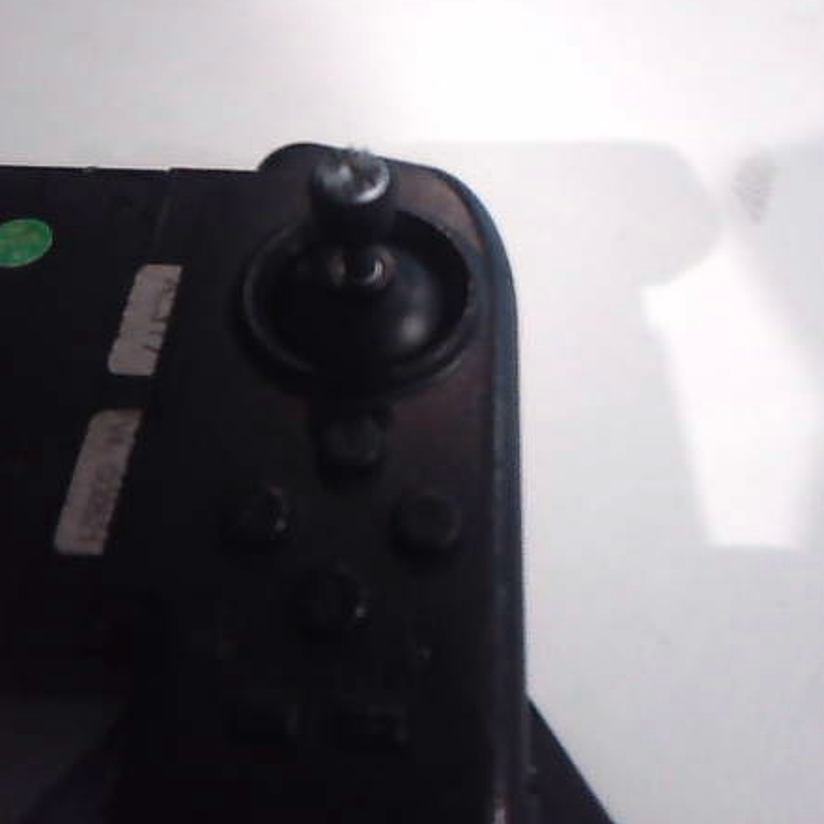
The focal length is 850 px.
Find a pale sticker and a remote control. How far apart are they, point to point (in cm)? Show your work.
Pale sticker: pixel (85, 525), depth ≈ 10.0 cm
Remote control: pixel (163, 436), depth ≈ 9.7 cm
Offset in the image plane ≈ 1.5 cm
Depth offset = 10.0 − 9.7 = 0.3 cm
Total distance = √(offset in the image plane² + depth offset²) = √(1.5² + 0.3²) = 1.5 cm
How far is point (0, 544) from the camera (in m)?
0.100
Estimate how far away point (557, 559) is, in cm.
12.8
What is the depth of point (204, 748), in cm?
7.8
